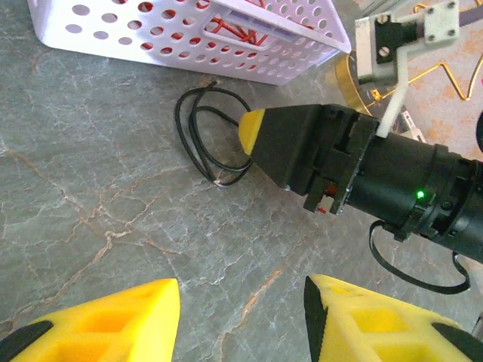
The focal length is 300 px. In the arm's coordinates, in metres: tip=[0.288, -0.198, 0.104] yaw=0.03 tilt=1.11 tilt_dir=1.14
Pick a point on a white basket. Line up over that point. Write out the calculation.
White basket: pixel (119, 29)
Going straight down, the gripper lands at: (126, 308)
Error right in the image ≈ -0.045 m
Error up in the image ≈ 0.146 m
Image right, in the arm's axes = (cos(yaw), sin(yaw)) = (cos(0.03), sin(0.03)) = (1.000, 0.030)
Image up, in the arm's axes = (-sin(yaw), cos(yaw)) = (-0.030, 1.000)
Move = error right × image right + error up × image up = -0.045 × (1.000, 0.030) + 0.146 × (-0.030, 1.000) = (-0.049, 0.145) m
New position = tip + move = (0.288, -0.198) + (-0.049, 0.145) = (0.239, -0.053) m
Distance to move = √((-0.049)² + 0.145²) = 0.153 m
Lined up already (within 0.02 m)? 0.153 ≥ 0.02, so no
